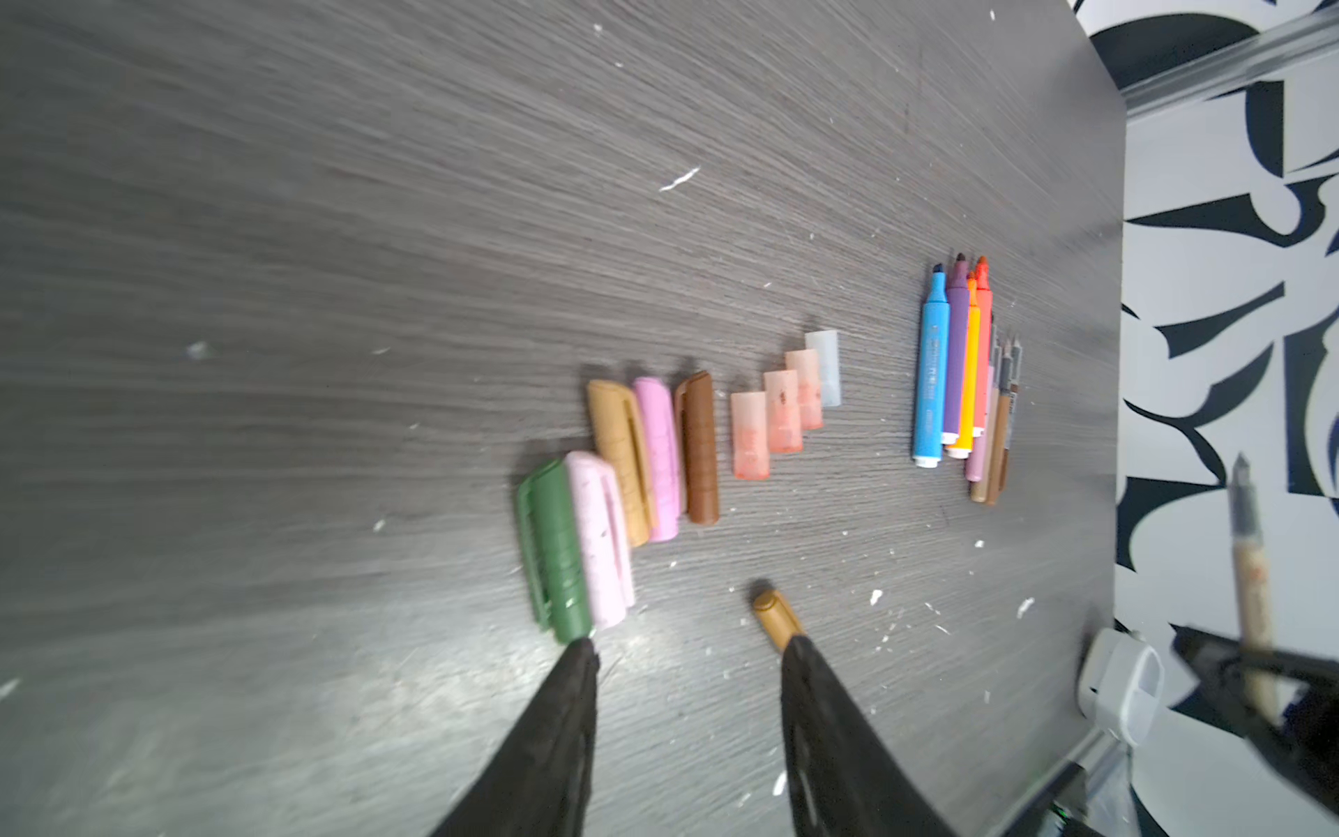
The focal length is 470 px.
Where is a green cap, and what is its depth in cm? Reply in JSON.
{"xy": [546, 518], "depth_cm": 15.4}
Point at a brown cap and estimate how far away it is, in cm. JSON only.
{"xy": [694, 399], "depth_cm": 18.8}
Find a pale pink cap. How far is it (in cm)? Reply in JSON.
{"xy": [746, 402], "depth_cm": 20.4}
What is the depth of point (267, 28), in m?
0.12
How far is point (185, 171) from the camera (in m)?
0.11
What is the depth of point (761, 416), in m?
0.20
